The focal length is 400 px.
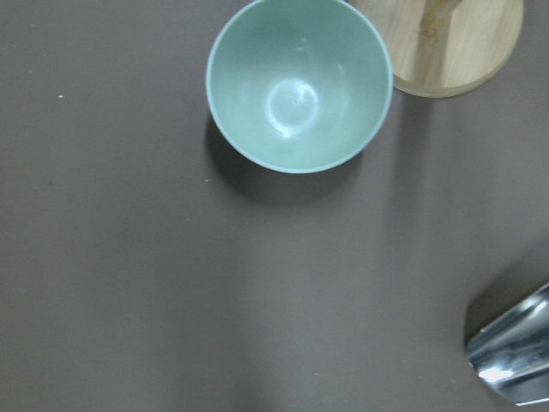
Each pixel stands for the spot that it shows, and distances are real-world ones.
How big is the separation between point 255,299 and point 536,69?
1.027ft

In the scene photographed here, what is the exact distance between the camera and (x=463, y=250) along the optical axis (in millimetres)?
337

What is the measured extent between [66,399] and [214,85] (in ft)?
0.931

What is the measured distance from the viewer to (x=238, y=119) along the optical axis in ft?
1.033

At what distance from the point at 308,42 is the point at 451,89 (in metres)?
0.129

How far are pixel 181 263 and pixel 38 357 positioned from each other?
14.2cm

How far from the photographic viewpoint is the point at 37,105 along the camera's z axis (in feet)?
1.100

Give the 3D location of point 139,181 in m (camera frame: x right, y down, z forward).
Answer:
(-0.115, -0.020, 0.334)

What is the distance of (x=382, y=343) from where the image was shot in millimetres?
333

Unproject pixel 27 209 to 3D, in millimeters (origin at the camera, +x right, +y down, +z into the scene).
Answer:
(-208, 4, 333)

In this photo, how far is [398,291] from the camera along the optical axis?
13.19 inches

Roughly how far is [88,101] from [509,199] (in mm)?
367

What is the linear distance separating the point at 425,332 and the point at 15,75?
410 mm

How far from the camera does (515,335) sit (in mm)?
315

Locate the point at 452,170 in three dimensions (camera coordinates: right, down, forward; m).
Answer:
(0.151, -0.029, 0.339)

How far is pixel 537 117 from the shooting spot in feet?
1.119

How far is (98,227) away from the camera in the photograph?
0.333 meters

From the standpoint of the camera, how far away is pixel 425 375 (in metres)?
0.333
